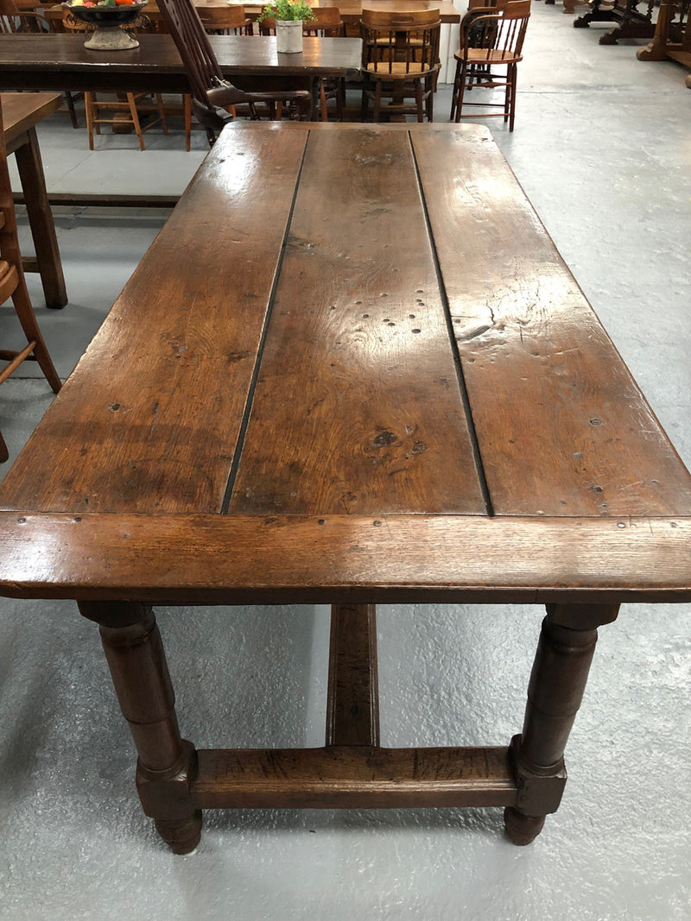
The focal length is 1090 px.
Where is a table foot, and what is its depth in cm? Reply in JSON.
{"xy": [149, 717], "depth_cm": 195.9}
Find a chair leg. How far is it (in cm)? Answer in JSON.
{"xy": [34, 333], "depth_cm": 321.4}
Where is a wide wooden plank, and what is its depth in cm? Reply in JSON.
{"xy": [358, 352], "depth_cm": 209.0}
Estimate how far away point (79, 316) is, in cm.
389.5
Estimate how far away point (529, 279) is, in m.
2.309
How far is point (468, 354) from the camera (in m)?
2.082
